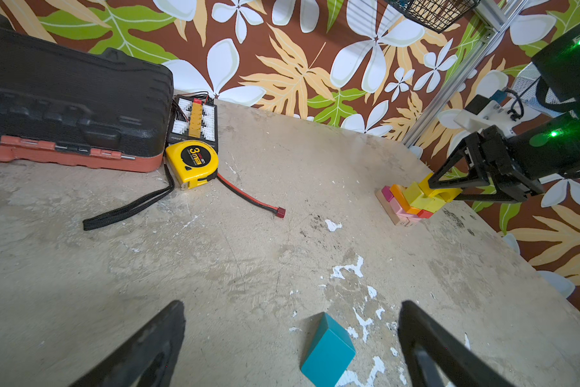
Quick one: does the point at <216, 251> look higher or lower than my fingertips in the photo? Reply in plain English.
The point at <216, 251> is higher in the photo.
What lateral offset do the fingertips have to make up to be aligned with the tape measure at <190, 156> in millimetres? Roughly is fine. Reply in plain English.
Seen from the wrist camera, the tape measure at <190, 156> is offset from the fingertips by 123 millimeters to the left.
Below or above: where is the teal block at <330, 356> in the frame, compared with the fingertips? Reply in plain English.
In the frame, the teal block at <330, 356> is below the fingertips.
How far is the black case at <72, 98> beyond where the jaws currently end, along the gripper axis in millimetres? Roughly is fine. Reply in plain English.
The black case at <72, 98> lies ahead of the gripper tips, along the gripper axis, by 171 millimeters.
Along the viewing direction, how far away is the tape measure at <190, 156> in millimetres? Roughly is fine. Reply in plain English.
The scene depth at the tape measure at <190, 156> is 272 millimeters.
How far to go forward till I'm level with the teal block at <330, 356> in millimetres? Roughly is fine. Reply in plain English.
To be level with the teal block at <330, 356>, the gripper must still advance 45 millimeters.
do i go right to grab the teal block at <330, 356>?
Yep.
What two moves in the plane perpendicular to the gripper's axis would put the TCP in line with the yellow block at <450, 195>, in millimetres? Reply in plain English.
The alignment correction needed for the yellow block at <450, 195> in the end effector's frame is 271 millimeters to the right and 82 millimeters down.
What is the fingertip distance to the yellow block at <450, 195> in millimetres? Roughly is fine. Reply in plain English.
The yellow block at <450, 195> lies roughly 383 millimeters from the fingertips.
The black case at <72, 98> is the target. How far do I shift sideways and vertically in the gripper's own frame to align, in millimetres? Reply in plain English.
The sideways and vertical offset from the gripper's axis to the black case at <72, 98> is 214 millimeters to the left and 68 millimeters up.
